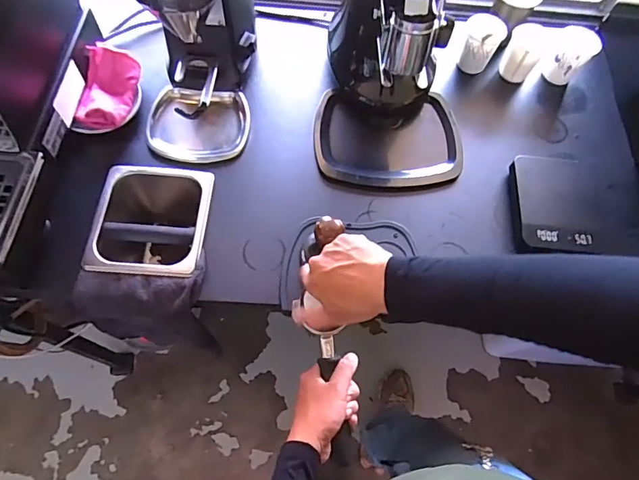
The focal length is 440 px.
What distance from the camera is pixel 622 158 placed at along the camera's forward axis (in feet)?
2.477

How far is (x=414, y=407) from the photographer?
4.755ft

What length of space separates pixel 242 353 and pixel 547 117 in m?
1.143

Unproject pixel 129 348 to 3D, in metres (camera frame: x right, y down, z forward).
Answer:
(-0.626, 0.357, 1.462)

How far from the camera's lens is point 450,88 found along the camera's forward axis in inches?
32.85

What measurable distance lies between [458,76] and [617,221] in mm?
375

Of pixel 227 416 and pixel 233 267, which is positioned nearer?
pixel 233 267

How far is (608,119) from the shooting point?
2.596 feet

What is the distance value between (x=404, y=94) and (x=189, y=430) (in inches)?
47.35

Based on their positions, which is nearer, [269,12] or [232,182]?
[232,182]

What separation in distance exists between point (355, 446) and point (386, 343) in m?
0.343

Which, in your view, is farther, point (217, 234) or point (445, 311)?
point (217, 234)

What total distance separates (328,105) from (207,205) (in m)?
0.279

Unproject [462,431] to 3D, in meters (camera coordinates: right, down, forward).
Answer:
(0.472, 0.633, 1.468)

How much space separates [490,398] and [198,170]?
4.225ft

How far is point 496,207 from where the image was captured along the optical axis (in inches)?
28.12

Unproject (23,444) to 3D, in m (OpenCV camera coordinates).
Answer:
(-0.914, 0.631, 1.370)

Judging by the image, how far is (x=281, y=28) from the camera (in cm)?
86.6

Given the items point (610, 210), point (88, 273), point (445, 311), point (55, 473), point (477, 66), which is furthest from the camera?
point (55, 473)

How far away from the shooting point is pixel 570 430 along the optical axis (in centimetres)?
146.3

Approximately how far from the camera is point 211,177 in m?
0.702

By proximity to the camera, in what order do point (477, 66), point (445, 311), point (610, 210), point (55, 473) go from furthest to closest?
point (55, 473)
point (477, 66)
point (610, 210)
point (445, 311)

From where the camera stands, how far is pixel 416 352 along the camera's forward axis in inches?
60.34
